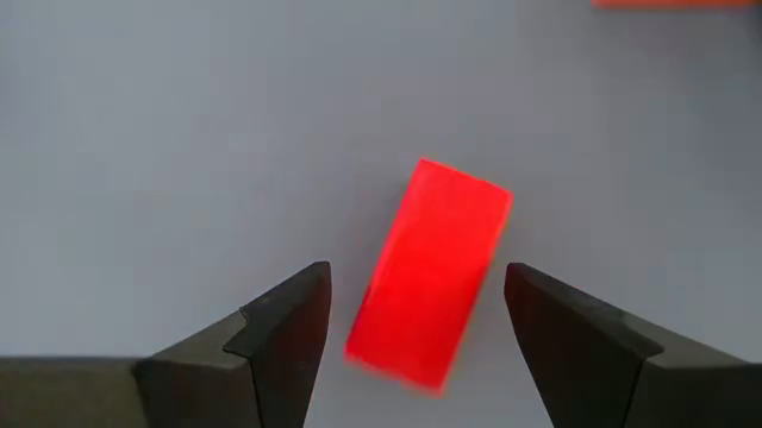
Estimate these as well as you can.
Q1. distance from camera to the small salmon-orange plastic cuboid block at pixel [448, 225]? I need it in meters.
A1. 0.111m

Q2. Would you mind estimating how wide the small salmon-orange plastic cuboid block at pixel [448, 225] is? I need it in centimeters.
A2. 2.9cm

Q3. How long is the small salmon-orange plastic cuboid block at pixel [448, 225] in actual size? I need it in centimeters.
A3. 6.0cm

